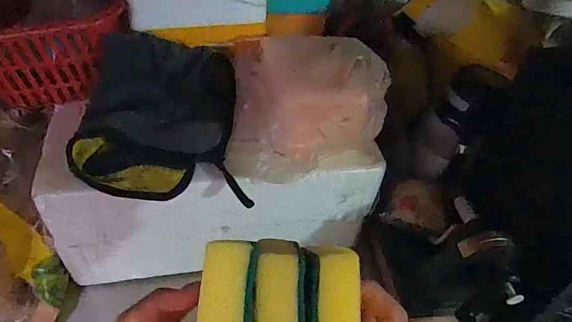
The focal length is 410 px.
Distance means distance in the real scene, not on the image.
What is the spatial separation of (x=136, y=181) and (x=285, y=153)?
14.2 cm

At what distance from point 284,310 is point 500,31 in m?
0.437

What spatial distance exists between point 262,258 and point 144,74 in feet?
0.961

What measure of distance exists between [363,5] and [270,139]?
0.299m

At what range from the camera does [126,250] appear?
1.431 feet

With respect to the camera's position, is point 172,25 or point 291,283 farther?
point 172,25

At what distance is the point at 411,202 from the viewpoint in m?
0.515

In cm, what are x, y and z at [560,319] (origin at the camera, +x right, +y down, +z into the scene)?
(28.4, 16.4, 42.0)

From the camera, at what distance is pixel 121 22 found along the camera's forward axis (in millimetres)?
403

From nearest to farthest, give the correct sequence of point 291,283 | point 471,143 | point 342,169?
1. point 291,283
2. point 342,169
3. point 471,143

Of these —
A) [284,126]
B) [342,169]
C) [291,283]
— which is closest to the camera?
[291,283]

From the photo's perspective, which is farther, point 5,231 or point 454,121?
point 454,121

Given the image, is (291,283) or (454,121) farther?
(454,121)

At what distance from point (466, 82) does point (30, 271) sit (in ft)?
1.795

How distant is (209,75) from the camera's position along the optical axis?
0.430m

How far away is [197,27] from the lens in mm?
434

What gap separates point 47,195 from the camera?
0.371m

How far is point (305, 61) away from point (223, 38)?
9.9 centimetres

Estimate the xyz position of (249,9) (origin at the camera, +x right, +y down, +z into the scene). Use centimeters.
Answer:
(-3.9, -16.3, 44.5)

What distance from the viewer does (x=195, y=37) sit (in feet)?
1.422

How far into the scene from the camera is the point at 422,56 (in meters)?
0.556

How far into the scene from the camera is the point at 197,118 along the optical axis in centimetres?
41.9

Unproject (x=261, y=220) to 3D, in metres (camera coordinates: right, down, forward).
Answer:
(-0.027, 0.065, 0.443)
